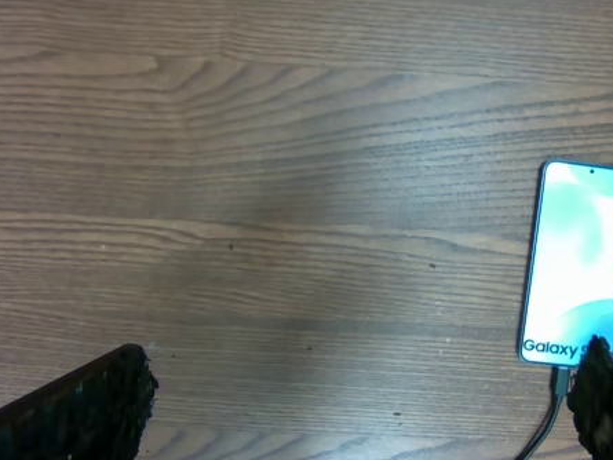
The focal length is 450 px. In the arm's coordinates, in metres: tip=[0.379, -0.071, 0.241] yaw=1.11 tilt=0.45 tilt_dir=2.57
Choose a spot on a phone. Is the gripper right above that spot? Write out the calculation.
Phone: at (576, 283)
Spot straight below the gripper: (351, 254)
Error right in the picture ≈ 0.174 m
Error up in the picture ≈ -0.021 m
Picture right, in the arm's axes = (cos(yaw), sin(yaw)) = (cos(1.11), sin(1.11)) = (0.445, 0.896)
Picture up, in the arm's axes = (-sin(yaw), cos(yaw)) = (-0.896, 0.445)
Move = error right × picture right + error up × picture up = 0.174 × (0.445, 0.896) + (-0.021) × (-0.896, 0.445) = (0.096, 0.147) m
New position = tip + move = (0.379, -0.071) + (0.096, 0.147) = (0.475, 0.076) m
Length of the move = √(0.096² + 0.147²) = 0.176 m
Lined up (within 0.02 m)? 0.176 ≥ 0.02, so no
